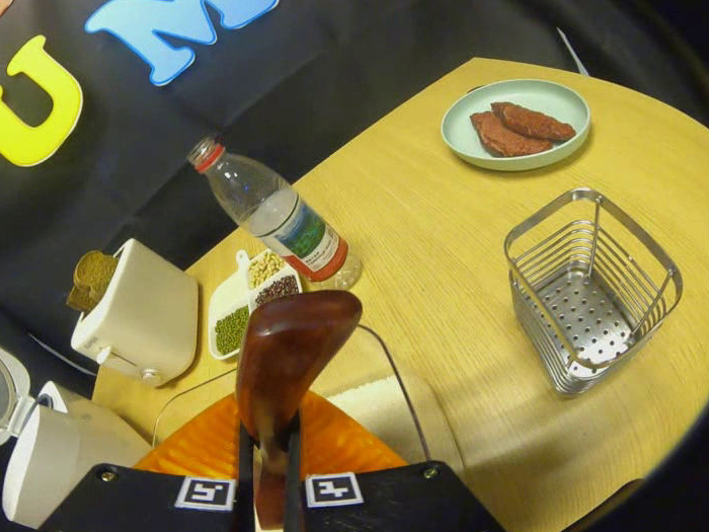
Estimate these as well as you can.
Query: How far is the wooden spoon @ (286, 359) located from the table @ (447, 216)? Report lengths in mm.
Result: Just about 330 mm.
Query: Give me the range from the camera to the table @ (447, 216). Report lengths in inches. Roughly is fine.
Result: 15 in or so.
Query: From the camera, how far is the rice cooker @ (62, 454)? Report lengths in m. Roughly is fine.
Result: It's roughly 0.16 m from the lens.
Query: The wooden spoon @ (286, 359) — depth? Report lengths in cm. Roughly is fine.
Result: I'd say 8 cm.
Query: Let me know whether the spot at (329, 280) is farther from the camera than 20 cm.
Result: yes
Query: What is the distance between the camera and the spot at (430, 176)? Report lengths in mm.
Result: Somewhere near 427 mm.
